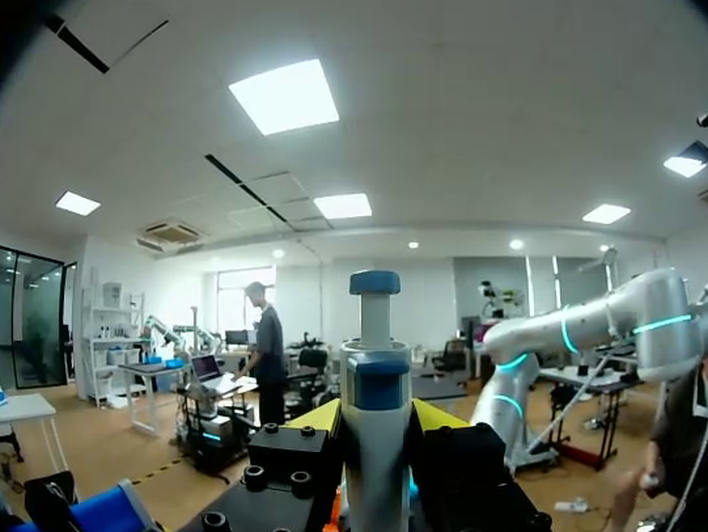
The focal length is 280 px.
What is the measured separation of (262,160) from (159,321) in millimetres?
1819

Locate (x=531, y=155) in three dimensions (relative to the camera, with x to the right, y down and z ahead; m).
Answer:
(1.583, -1.072, 2.026)

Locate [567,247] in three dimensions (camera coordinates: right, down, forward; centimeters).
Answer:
(403.2, -49.5, 417.6)

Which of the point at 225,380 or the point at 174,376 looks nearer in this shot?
the point at 225,380

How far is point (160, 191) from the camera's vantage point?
7.926 feet

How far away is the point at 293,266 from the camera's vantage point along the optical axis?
18.705ft

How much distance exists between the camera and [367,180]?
275.4 centimetres

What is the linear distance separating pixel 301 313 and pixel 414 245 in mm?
2580

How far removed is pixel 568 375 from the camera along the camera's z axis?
170.3cm

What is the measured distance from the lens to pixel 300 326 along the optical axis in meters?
5.41

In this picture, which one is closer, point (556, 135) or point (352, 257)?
point (556, 135)

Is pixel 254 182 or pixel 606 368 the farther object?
pixel 254 182

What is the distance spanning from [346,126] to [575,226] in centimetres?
391.9

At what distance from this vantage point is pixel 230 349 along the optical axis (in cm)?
555.5

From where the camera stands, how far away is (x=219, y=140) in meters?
1.89

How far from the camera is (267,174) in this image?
99.59 inches

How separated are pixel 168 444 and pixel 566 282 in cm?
725.3
